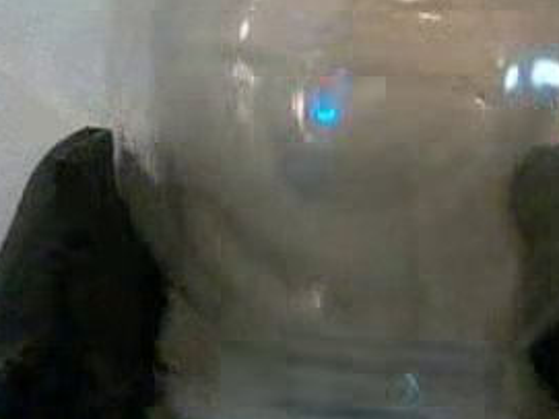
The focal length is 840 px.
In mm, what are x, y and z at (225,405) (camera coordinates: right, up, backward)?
(-5, -17, -76)

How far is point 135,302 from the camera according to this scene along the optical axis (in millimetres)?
72

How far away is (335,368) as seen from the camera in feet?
0.238

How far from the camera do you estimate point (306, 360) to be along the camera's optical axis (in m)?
0.073

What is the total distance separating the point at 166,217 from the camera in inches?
3.14

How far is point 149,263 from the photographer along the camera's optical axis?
0.078 m

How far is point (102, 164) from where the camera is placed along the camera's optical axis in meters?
0.084

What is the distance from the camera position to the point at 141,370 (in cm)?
7.0

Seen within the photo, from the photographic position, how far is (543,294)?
0.239 feet

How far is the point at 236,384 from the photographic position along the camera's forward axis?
0.248 feet
